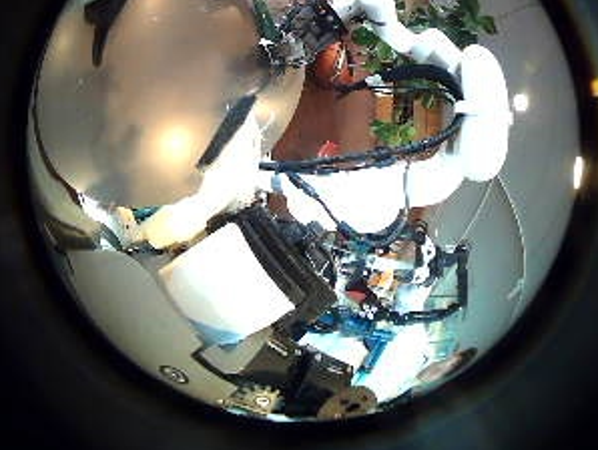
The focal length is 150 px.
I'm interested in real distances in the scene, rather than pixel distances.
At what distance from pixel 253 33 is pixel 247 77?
0.144 metres

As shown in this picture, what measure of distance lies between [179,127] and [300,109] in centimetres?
164.9

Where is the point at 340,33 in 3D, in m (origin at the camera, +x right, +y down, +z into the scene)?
(0.116, -0.469, 0.162)

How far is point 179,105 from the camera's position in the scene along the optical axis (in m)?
0.179

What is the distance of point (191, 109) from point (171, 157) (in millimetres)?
105

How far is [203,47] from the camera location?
0.414 ft

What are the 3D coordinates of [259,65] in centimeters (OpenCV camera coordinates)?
(-11.7, -39.6, 23.7)

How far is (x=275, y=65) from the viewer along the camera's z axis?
245 millimetres

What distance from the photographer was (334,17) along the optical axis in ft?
0.361

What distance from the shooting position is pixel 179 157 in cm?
23.7

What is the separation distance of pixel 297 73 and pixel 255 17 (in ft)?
0.825

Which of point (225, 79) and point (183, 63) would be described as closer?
point (183, 63)

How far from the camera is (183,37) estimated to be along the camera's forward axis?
8.5cm

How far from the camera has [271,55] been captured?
199 mm

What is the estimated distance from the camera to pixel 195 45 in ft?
0.371

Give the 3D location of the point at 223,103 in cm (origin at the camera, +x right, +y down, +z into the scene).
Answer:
(-17.8, -24.5, 23.9)

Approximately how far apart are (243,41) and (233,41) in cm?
3.3

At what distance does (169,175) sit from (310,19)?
491 mm

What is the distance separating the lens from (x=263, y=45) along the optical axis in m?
0.199
